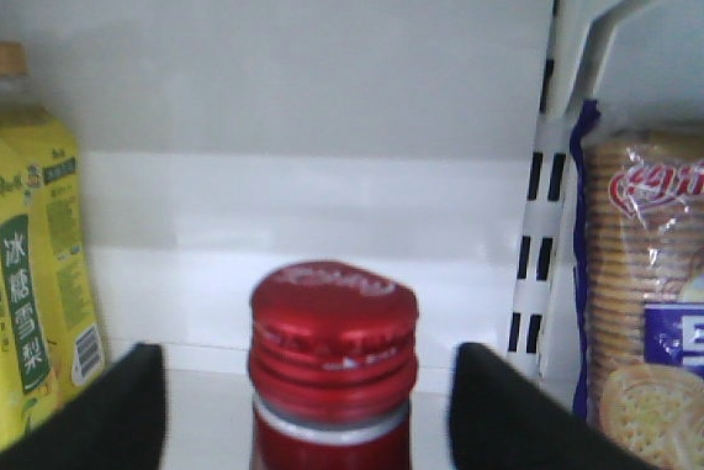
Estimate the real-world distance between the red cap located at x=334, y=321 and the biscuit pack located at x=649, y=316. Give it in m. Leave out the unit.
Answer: 0.226
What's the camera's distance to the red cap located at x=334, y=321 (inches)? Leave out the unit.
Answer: 3.4
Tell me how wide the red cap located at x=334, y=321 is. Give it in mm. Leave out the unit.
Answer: 24
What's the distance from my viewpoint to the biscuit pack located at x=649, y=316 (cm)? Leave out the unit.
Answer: 26.1
